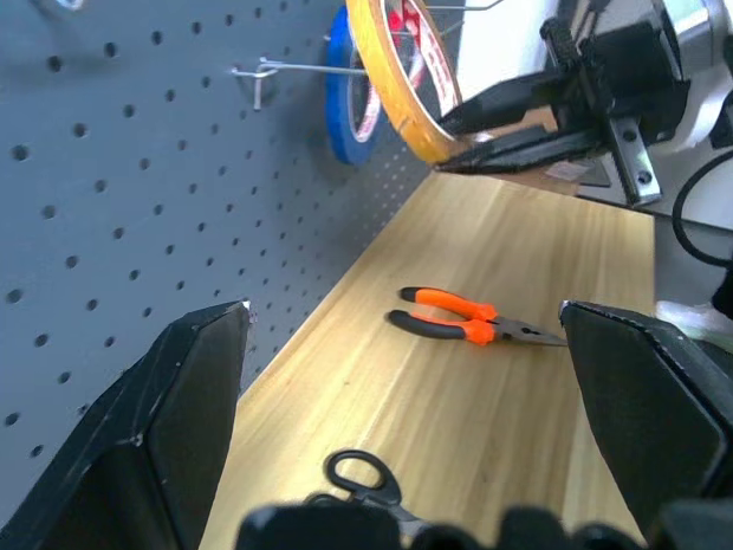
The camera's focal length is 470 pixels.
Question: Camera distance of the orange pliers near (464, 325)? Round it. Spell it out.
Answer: forty centimetres

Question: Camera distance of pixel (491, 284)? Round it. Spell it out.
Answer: forty-seven centimetres

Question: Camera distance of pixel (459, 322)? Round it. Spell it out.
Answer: forty-one centimetres

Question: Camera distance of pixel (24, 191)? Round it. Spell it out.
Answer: seventeen centimetres

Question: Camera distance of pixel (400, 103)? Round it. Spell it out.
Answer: twenty centimetres

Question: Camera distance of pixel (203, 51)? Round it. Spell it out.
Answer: twenty-two centimetres

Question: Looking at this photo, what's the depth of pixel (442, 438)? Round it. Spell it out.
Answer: thirty-three centimetres

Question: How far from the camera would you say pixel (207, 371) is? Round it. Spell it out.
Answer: eight centimetres

